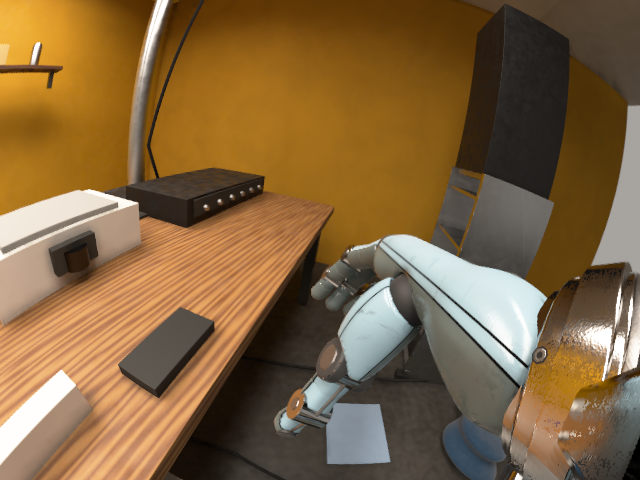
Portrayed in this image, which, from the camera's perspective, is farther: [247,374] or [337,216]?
[337,216]

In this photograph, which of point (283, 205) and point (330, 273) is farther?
point (283, 205)

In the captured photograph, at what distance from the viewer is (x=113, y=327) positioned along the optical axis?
1.441 ft

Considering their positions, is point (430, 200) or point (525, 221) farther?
point (430, 200)

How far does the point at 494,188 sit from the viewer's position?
941 millimetres

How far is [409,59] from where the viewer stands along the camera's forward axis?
6.069ft

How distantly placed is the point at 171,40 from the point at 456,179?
344.3cm

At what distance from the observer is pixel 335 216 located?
2.498 m

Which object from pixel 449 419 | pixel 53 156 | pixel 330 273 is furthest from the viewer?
pixel 53 156

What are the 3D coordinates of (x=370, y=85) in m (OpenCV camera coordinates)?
(0.454, -1.390, 2.014)

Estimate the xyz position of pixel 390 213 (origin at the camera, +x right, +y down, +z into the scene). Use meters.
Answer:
(0.667, -0.251, 2.378)

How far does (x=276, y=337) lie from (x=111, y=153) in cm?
259.6

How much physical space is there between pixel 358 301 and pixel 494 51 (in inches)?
58.13

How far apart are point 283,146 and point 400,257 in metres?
2.456

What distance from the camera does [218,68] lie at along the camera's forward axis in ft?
7.181

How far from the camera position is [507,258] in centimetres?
102.4

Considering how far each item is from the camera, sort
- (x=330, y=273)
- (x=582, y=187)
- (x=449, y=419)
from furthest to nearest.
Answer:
(x=582, y=187), (x=449, y=419), (x=330, y=273)

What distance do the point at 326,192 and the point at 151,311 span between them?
6.771 feet

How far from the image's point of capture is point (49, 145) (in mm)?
1276

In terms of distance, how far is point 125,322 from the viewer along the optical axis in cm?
46.7

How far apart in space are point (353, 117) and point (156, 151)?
2.398m

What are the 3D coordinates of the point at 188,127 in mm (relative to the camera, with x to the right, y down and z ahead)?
(-1486, -1272, 2476)

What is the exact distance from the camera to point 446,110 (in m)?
1.945
